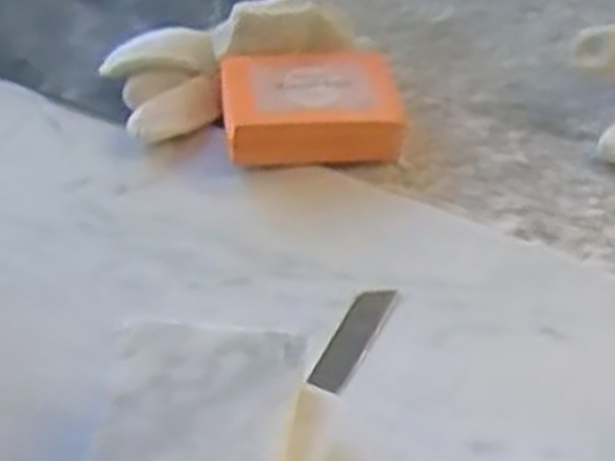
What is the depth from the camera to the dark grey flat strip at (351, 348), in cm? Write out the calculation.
Edges: (381, 290), (321, 390)
Physical size across the line of sight ≈ 5.6 cm
Size in pixels = sqrt((381 - 321)^2 + (390 - 290)^2) = 117 px
Focal length ≈ 1070 px
Depth = focal length * physical size / size in pixels = 1070 * 5.6 / 117 = 51.2 cm
